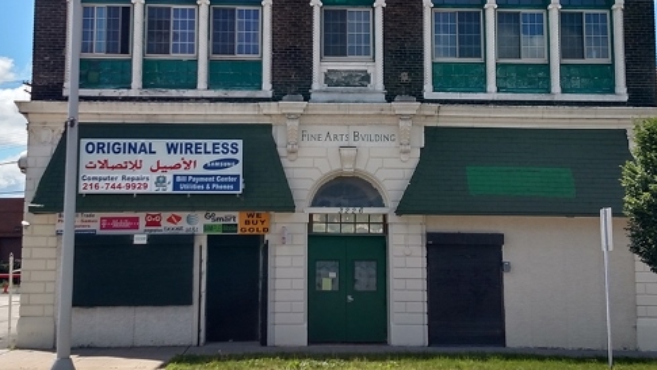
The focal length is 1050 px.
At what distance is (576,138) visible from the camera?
23741 millimetres

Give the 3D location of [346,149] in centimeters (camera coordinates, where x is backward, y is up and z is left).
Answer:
(-2323, 78, -39)

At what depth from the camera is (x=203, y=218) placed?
2297 centimetres

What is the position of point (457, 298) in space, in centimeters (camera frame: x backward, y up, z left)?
(-2350, -249, -283)

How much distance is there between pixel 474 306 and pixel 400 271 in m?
1.84

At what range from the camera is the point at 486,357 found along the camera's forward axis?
20819 millimetres

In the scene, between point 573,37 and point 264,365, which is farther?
point 573,37

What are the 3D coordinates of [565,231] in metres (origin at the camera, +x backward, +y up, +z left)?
(-23.55, -1.01, -5.26)

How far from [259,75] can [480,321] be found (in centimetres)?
736

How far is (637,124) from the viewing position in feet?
71.5

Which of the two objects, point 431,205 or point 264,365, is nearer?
point 264,365

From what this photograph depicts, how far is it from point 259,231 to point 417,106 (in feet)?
14.5

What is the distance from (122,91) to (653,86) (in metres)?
12.2

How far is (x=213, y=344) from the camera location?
22.9 m

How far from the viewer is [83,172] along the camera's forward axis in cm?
2266

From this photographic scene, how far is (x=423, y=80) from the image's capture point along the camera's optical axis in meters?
23.9

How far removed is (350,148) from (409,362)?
553 cm

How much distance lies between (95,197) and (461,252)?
808 centimetres

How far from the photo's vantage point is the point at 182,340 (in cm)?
2280

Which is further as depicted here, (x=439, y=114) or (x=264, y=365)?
(x=439, y=114)

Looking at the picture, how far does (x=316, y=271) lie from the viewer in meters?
23.5
